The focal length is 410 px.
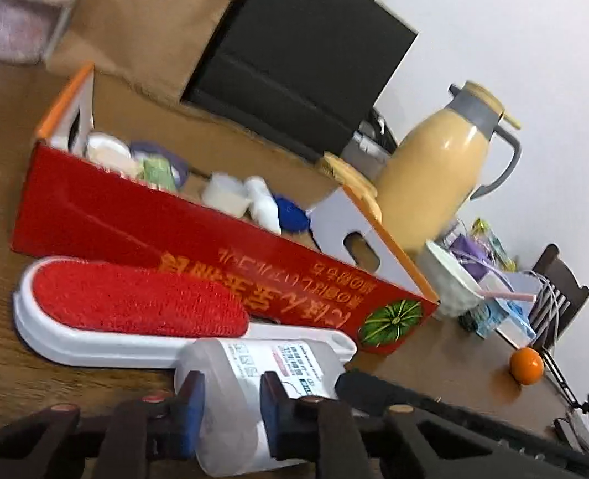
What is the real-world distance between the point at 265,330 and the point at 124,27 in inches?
19.08

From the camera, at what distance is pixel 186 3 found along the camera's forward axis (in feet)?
1.66

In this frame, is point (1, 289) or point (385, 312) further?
point (385, 312)

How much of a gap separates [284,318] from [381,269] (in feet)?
0.50

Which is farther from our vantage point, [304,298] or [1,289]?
[304,298]

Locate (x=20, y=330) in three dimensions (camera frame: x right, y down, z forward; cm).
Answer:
(-12.1, 3.9, 15.1)

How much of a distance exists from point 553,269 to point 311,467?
1.16 metres

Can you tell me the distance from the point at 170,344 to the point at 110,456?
0.12 metres

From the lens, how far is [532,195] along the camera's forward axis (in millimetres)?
1005

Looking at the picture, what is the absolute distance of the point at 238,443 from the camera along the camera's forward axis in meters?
0.14

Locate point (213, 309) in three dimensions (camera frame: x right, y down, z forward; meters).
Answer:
(-0.043, 0.037, 0.218)

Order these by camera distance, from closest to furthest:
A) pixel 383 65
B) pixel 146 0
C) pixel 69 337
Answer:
pixel 69 337 → pixel 146 0 → pixel 383 65

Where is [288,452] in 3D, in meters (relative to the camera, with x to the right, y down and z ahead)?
(0.000, 0.055, 0.098)

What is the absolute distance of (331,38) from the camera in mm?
554

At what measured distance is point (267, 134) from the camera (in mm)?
604

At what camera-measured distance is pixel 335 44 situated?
56.1 centimetres

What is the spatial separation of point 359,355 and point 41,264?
25.7cm

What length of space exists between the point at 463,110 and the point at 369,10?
0.20 m

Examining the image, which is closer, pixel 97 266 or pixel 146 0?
pixel 97 266

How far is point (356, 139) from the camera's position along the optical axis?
0.66 meters

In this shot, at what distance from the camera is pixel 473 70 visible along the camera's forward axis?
0.76 m

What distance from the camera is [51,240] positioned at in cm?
19.8

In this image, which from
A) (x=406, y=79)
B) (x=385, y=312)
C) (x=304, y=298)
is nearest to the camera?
(x=304, y=298)
